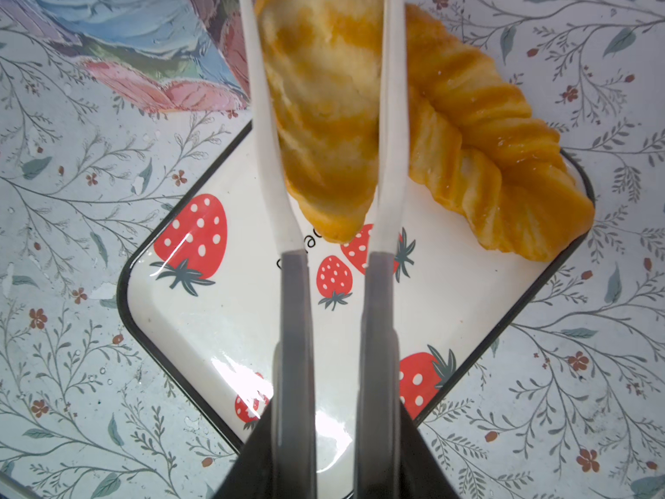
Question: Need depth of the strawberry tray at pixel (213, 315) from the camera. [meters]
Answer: Roughly 0.263 m from the viewpoint.

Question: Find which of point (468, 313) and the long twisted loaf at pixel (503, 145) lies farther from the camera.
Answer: My answer is point (468, 313).

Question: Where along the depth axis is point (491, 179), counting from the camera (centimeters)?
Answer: About 21.1 cm.

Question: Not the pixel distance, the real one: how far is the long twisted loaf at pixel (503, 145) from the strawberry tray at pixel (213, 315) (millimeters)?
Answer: About 273 mm.

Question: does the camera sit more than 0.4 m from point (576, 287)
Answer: nope

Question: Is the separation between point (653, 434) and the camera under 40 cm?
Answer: yep

